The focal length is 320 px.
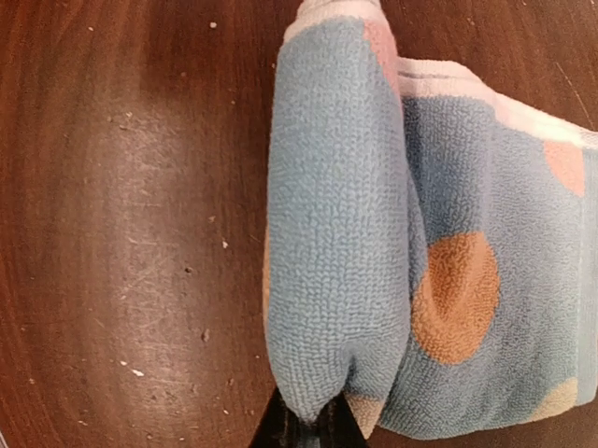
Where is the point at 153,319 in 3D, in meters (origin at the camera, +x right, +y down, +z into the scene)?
(-0.056, 0.036, 0.106)

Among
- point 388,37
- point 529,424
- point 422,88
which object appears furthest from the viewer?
point 529,424

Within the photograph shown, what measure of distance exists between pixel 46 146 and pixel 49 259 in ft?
0.159

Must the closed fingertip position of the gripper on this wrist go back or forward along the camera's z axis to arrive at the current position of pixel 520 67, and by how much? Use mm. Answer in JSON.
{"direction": "forward", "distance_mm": 21}

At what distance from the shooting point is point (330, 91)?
0.201ft

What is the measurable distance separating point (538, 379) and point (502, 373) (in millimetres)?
24

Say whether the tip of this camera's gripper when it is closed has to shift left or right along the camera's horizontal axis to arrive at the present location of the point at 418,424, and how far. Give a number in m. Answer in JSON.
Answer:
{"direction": "right", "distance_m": 0.039}

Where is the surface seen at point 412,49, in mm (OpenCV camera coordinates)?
(44, -70, 110)

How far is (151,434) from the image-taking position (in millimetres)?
105

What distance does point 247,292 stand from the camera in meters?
0.107

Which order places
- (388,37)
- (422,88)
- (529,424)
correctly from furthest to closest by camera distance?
(529,424), (422,88), (388,37)

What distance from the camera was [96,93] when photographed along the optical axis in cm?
10.4

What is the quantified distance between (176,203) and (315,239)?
2.53 inches

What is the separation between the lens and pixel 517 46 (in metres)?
0.113

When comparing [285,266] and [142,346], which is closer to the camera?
[285,266]

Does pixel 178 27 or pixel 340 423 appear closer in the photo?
pixel 340 423

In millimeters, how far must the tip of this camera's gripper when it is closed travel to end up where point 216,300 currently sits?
45

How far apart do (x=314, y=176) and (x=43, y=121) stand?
129 mm

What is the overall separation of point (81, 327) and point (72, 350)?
0.014 metres

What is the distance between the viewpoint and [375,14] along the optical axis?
0.061 metres

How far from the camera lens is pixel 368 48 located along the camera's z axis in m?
0.060

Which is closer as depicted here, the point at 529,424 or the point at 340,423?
the point at 340,423

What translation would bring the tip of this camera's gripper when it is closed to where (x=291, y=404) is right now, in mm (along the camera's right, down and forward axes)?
(-5, -10, -24)

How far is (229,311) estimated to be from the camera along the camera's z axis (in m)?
0.107

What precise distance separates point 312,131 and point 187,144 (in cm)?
6.2

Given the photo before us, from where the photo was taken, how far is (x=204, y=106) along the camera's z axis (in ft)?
0.349

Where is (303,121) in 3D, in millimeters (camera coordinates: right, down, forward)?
(0, -21, 64)
